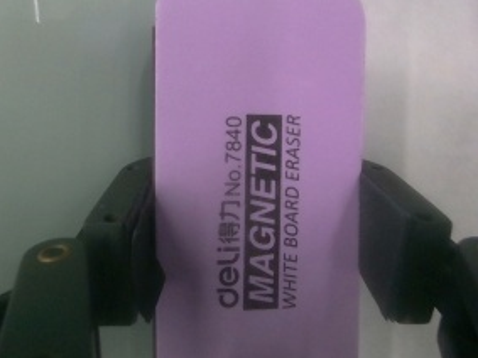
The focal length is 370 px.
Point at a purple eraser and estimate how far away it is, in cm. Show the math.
Location: (259, 37)
Endpoints: (156, 170), (358, 170)
Apparent size = 358 - 156 = 202 px
Physical size: about 4.6 cm
Depth = focal length * physical size / apparent size = 370 * 4.6 / 202 = 8.4 cm
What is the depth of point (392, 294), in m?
0.072
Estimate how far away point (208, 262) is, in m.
0.084
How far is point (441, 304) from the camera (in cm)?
6.8
